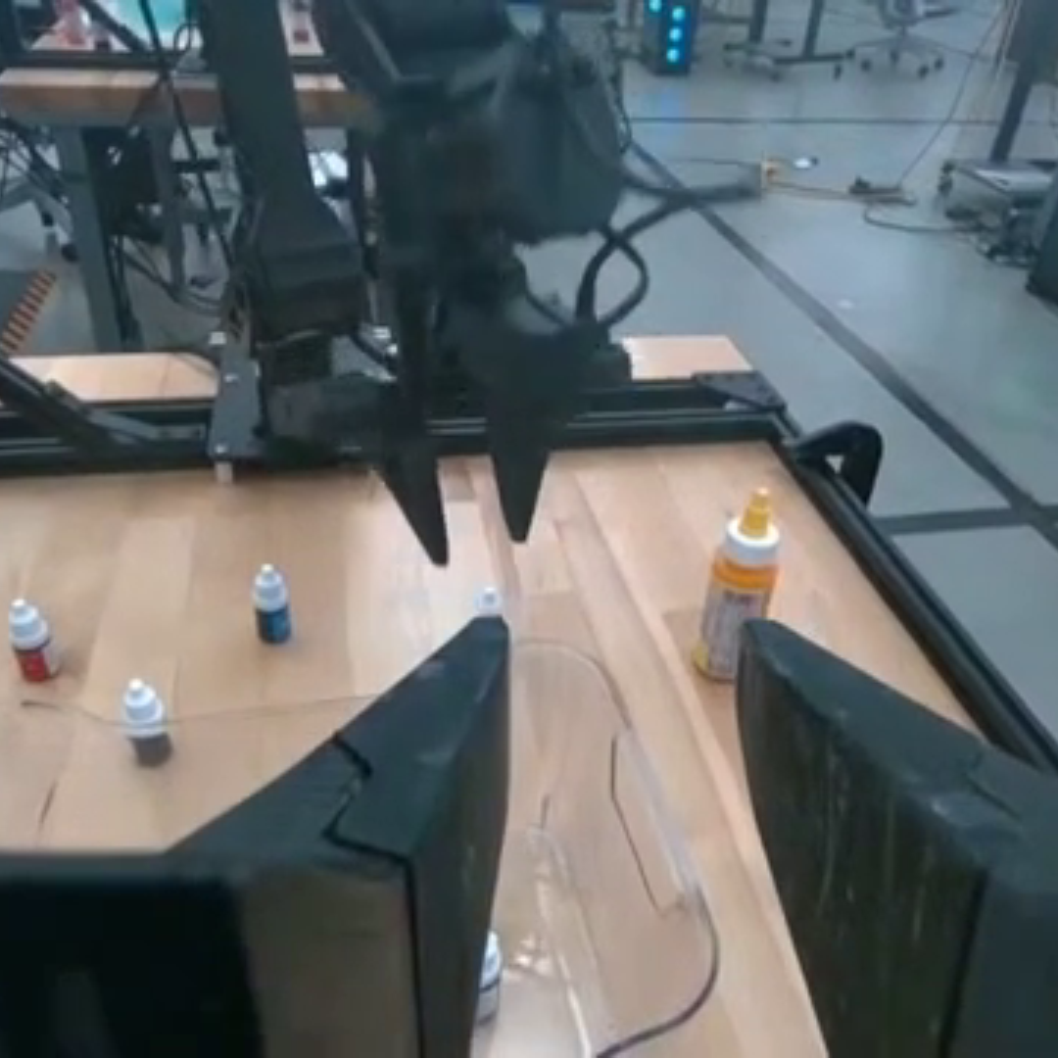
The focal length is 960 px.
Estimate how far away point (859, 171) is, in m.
4.724
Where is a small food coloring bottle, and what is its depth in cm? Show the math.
Pixel: (33, 645)
Edge pixels: (20, 599), (43, 681)
Size in pixels = sqrt((43 - 20)^2 + (681 - 599)^2) = 85 px
True size: about 4.7 cm
Distance from the camera = focal length * true size / size in pixels = 960 * 4.7 / 85 = 53.1 cm
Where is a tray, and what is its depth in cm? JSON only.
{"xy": [39, 783], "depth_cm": 46.0}
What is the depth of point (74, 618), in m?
0.555
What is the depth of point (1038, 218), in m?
4.026
